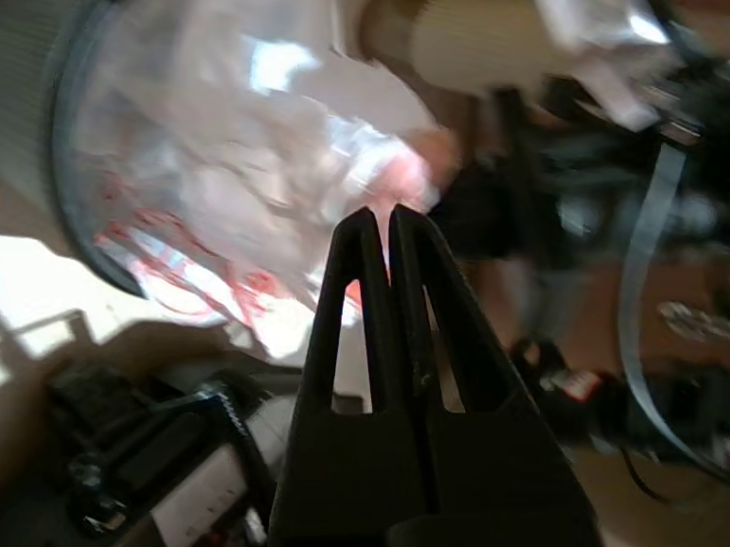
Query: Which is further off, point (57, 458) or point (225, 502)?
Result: Point (57, 458) lies farther out.
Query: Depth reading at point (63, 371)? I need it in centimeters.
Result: The camera is 66.2 centimeters from point (63, 371).
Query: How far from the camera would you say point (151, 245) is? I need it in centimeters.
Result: I'd estimate 37.0 centimeters.
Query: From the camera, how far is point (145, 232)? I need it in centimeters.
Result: I'd estimate 36.6 centimeters.
